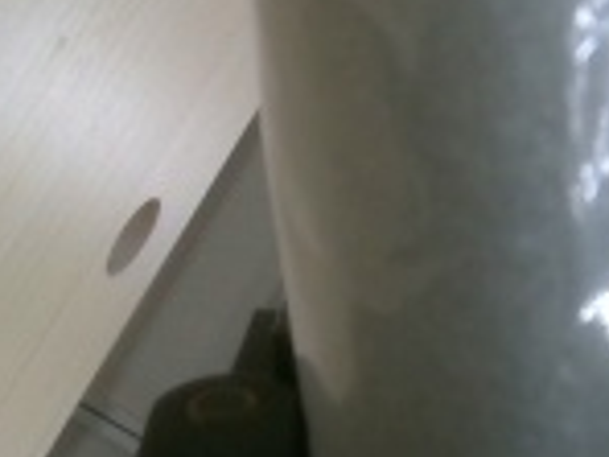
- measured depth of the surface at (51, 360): 499 millimeters
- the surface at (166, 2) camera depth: 387 millimeters
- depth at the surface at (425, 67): 55 millimeters
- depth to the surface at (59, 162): 382 millimeters
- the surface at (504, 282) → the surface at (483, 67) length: 14 millimeters
